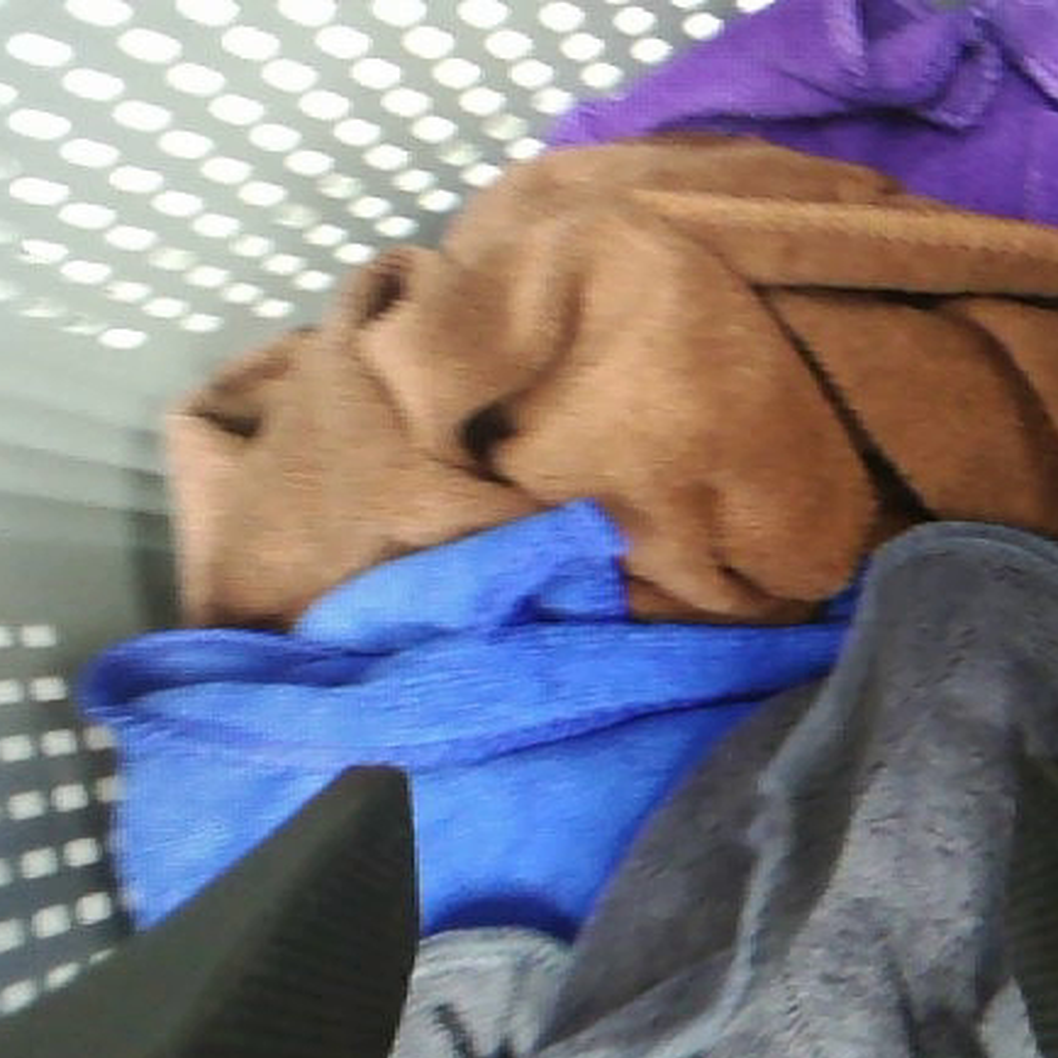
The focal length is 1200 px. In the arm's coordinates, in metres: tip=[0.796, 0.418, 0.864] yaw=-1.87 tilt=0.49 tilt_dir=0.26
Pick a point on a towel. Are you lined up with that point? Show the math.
Towel: at (981, 708)
Going straight down, the gripper lands at: (751, 812)
Error right in the picture: about 0.024 m
Error up in the picture: about 0.007 m
Picture right, in the arm's axes = (cos(yaw), sin(yaw)) = (cos(-1.87), sin(-1.87)) = (-0.295, -0.956)
Picture up, in the arm's axes = (-sin(yaw), cos(yaw)) = (0.956, -0.295)
Move = error right * picture right + error up * picture up = 0.024 * (-0.295, -0.956) + 0.007 * (0.956, -0.295) = (0.000, -0.025) m
New position = tip + move = (0.796, 0.418) + (0.000, -0.025) = (0.796, 0.393) m
Distance to move = sqrt(0.000^2 + (-0.025)^2) = 0.025 m
Lined up (within 0.02 m)? 0.025 >= 0.02, so no
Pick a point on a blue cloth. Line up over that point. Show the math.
Blue cloth: at (422, 708)
Going straight down, the gripper lands at: (751, 812)
Error right in the picture: about -0.062 m
Error up in the picture: about 0.006 m
Picture right, in the arm's axes = (cos(yaw), sin(yaw)) = (cos(-1.87), sin(-1.87)) = (-0.295, -0.956)
Picture up, in the arm's axes = (-sin(yaw), cos(yaw)) = (0.956, -0.295)
Move = error right * picture right + error up * picture up = -0.062 * (-0.295, -0.956) + 0.006 * (0.956, -0.295) = (0.024, 0.058) m
New position = tip + move = (0.796, 0.418) + (0.024, 0.058) = (0.820, 0.476) m
Distance to move = sqrt(0.024^2 + 0.058^2) = 0.063 m
Lined up before the move (within 0.02 m)? 0.063 >= 0.02, so no
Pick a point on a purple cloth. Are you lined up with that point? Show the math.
Purple cloth: at (1029, 125)
Going straight down, the gripper lands at: (751, 812)
Error right in the picture: about 0.031 m
Error up in the picture: about 0.114 m
Picture right, in the arm's axes = (cos(yaw), sin(yaw)) = (cos(-1.87), sin(-1.87)) = (-0.295, -0.956)
Picture up, in the arm's axes = (-sin(yaw), cos(yaw)) = (0.956, -0.295)
Move = error right * picture right + error up * picture up = 0.031 * (-0.295, -0.956) + 0.114 * (0.956, -0.295) = (0.100, -0.063) m
New position = tip + move = (0.796, 0.418) + (0.100, -0.063) = (0.896, 0.355) m
Distance to move = sqrt(0.100^2 + (-0.063)^2) = 0.118 m
Lined up (within 0.02 m)? 0.118 >= 0.02, so no
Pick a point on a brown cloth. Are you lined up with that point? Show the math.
Brown cloth: at (737, 393)
Going straight down, the gripper lands at: (751, 812)
Error right in the picture: about -0.012 m
Error up in the picture: about 0.056 m
Picture right, in the arm's axes = (cos(yaw), sin(yaw)) = (cos(-1.87), sin(-1.87)) = (-0.295, -0.956)
Picture up, in the arm's axes = (-sin(yaw), cos(yaw)) = (0.956, -0.295)
Move = error right * picture right + error up * picture up = -0.012 * (-0.295, -0.956) + 0.056 * (0.956, -0.295) = (0.057, -0.005) m
New position = tip + move = (0.796, 0.418) + (0.057, -0.005) = (0.853, 0.413) m
Distance to move = sqrt(0.057^2 + (-0.005)^2) = 0.057 m
Lined up (within 0.02 m)? 0.057 >= 0.02, so no
